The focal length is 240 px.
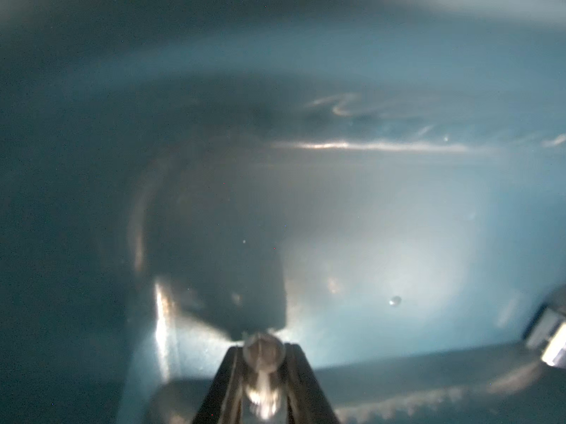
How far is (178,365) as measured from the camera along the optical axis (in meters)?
0.102

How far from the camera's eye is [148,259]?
84mm

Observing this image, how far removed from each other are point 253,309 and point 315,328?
32mm

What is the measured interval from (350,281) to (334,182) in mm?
44

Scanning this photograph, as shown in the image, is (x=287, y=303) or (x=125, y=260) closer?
(x=125, y=260)

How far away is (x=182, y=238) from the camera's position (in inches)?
3.31

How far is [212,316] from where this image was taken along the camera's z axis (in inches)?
3.84

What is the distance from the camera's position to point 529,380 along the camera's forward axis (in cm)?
14.8

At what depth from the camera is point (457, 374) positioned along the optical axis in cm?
14.6

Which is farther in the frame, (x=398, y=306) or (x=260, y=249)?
(x=398, y=306)

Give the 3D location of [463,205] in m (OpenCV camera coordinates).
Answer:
(0.077, -0.003, 0.107)

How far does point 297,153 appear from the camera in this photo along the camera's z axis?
8.5cm

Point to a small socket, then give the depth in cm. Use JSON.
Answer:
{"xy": [262, 367], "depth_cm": 8.1}

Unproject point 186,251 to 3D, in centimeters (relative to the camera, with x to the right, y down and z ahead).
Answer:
(-3.6, 1.4, 8.6)

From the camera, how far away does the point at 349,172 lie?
91 mm

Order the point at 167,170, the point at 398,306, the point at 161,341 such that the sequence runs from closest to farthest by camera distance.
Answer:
the point at 167,170 → the point at 161,341 → the point at 398,306

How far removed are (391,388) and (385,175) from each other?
117 mm
